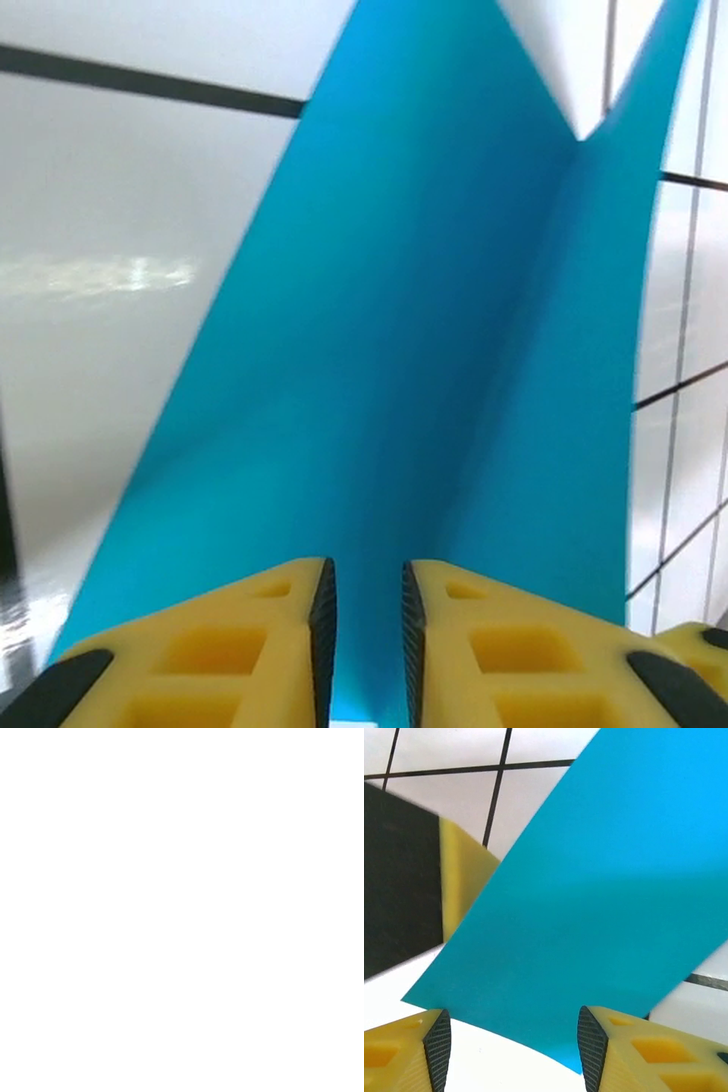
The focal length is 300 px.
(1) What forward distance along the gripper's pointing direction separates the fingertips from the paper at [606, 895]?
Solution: It's 61 millimeters.
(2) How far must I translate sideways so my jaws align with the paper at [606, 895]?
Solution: Should be 44 millimeters to the right.
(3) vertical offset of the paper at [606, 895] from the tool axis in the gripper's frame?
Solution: I'd say 17 millimeters up.
